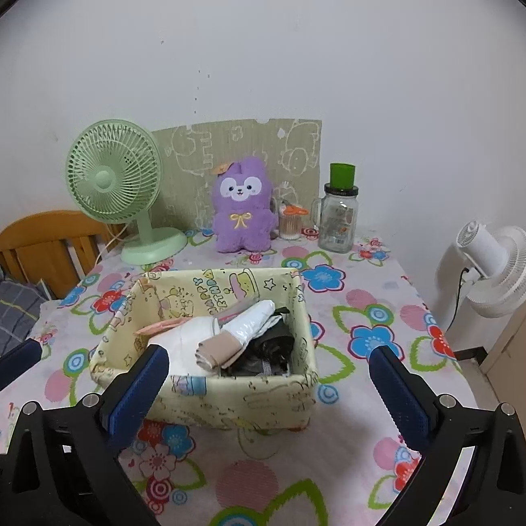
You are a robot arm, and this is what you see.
the purple plush toy width (real) - 0.122m
proximity winner the purple plush toy vs the fabric basket - The fabric basket
farther from camera (the green desk fan vs the green lid) - The green lid
